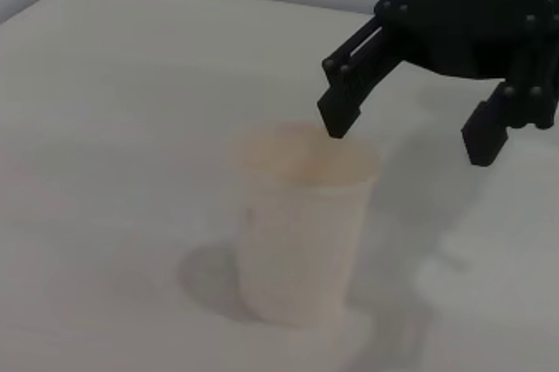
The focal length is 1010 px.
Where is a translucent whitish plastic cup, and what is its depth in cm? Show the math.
Pixel: (301, 226)
Edges: (268, 320), (318, 126)
Size in pixels = sqrt((318 - 268)^2 + (320 - 126)^2) = 200 px
True size: about 9.8 cm
Distance from the camera = focal length * true size / size in pixels = 1010 * 9.8 / 200 = 49.5 cm
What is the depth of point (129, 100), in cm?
72.2
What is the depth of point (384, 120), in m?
0.72
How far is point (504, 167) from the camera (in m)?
0.67
